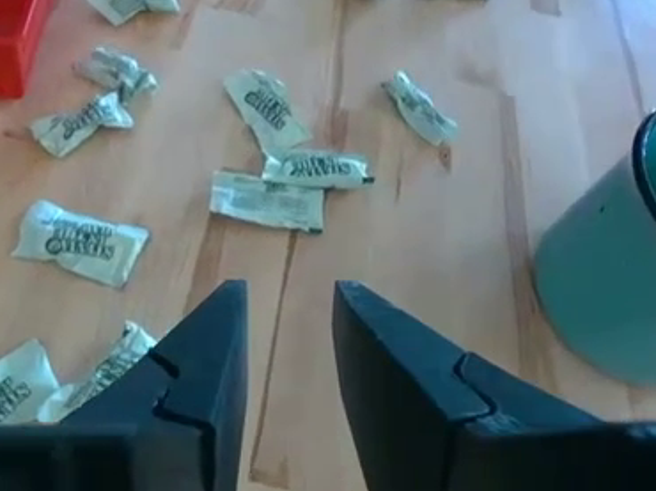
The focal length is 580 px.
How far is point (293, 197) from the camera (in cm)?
31.0
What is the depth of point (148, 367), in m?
0.071
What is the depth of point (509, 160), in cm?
35.0
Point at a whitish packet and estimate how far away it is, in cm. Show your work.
Pixel: (93, 245)
Edges: (20, 226), (136, 259)
Apparent span = sqrt((136 - 20)^2 + (259 - 226)^2) = 121 px
Physical span: about 6.0 cm
Distance = focal length * physical span / apparent span = 580 * 6.0 / 121 = 28.8 cm
